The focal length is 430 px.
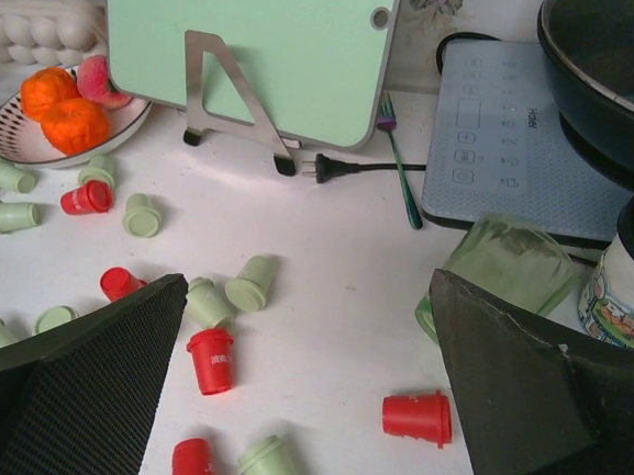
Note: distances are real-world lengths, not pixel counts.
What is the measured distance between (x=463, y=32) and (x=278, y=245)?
0.342m

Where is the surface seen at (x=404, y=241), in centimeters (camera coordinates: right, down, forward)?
(8.1, 0.4, 40.1)

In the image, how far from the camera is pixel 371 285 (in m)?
0.375

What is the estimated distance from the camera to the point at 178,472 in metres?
0.273

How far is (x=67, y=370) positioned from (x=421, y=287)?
12.66 inches

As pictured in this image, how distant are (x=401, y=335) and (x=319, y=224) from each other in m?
0.135

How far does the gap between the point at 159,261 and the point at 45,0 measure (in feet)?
1.472

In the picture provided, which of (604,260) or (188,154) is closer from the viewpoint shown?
(604,260)

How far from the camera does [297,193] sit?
44.9 cm

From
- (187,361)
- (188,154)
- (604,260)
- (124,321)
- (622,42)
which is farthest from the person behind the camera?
(188,154)

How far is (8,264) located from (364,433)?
0.383m

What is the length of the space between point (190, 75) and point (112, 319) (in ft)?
1.261

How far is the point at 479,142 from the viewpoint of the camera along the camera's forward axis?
1.322ft

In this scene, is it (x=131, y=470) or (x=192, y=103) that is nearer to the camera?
(x=131, y=470)

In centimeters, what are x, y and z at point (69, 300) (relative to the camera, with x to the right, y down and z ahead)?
(-23.0, 5.8, 39.4)

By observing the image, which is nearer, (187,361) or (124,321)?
(124,321)

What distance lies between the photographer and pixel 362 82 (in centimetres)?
38.4

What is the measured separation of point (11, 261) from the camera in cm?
42.9

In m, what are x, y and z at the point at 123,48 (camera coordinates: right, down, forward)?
(-0.226, -0.221, 0.493)

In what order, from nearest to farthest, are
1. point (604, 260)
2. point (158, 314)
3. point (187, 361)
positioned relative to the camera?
point (158, 314)
point (604, 260)
point (187, 361)

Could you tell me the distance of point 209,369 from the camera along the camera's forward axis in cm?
31.7

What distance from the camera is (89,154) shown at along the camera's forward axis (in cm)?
47.2

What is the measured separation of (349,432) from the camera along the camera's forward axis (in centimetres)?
30.5
